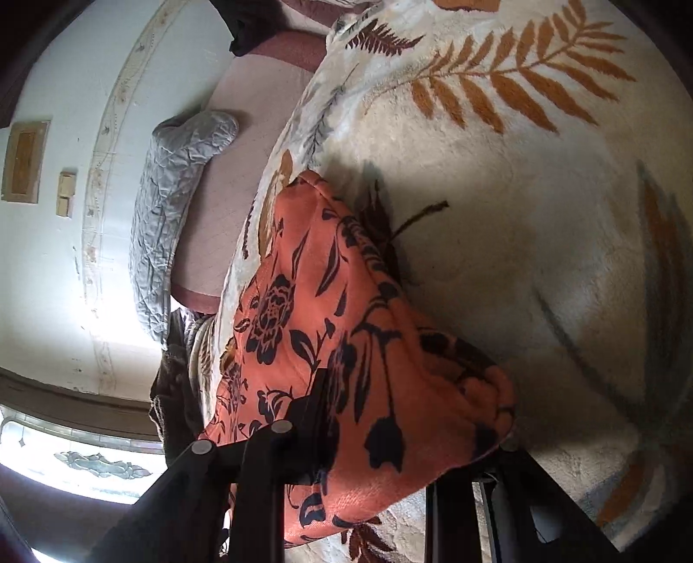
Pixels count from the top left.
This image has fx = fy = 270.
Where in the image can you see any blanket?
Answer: (520, 195)
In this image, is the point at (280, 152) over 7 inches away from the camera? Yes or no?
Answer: yes
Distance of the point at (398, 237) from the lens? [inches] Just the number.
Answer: 5.2
